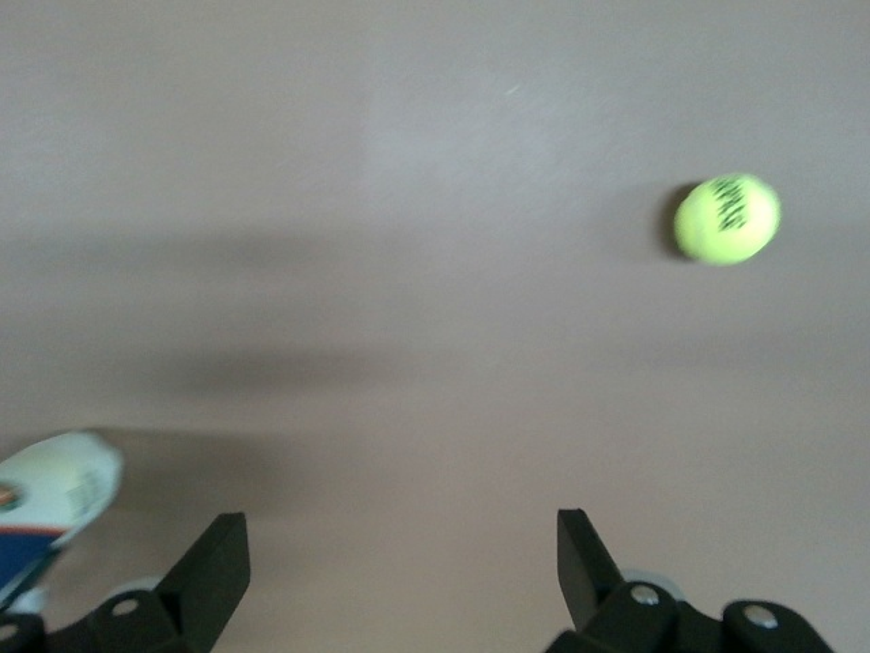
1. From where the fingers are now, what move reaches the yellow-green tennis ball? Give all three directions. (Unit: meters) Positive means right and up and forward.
+0.22, +0.11, +0.23
